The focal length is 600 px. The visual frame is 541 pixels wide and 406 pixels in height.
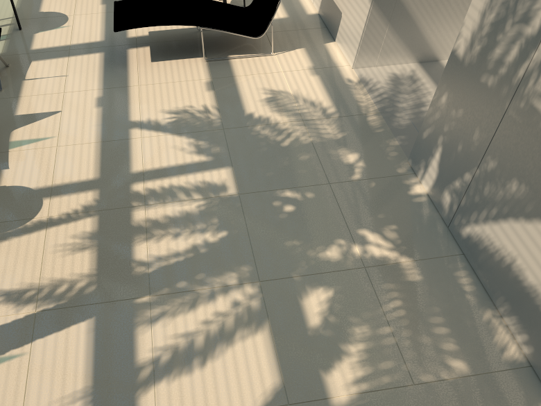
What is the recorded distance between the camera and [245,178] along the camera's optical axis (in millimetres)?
5632

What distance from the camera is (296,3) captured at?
904 cm

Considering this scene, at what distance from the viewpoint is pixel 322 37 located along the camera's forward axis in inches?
318

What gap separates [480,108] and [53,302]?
350 cm

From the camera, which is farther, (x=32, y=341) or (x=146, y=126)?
(x=146, y=126)

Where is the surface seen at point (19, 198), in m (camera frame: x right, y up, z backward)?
(-2.22, 0.03, -5.44)

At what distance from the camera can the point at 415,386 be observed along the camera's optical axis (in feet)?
12.2

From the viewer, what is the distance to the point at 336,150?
5.98m

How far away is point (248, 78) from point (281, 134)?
1295mm

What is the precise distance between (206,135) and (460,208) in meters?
2.65

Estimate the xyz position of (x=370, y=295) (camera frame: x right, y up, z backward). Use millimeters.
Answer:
(737, -674, -4392)

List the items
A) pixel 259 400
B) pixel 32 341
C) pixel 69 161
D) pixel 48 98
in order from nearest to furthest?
pixel 259 400, pixel 32 341, pixel 69 161, pixel 48 98

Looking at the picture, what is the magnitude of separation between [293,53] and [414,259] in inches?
151

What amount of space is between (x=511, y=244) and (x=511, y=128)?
2.67 feet

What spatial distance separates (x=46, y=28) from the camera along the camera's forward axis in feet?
27.8

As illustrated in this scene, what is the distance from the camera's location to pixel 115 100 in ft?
22.5

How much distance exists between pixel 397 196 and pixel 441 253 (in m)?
0.80

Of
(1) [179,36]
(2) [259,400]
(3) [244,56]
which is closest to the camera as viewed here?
(2) [259,400]

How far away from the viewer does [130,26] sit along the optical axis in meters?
7.25

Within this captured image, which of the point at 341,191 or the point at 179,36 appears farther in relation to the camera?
the point at 179,36

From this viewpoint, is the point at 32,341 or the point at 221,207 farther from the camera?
the point at 221,207

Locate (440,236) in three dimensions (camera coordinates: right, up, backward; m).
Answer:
(1.37, -0.27, -4.92)

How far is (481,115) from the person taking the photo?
15.5 feet
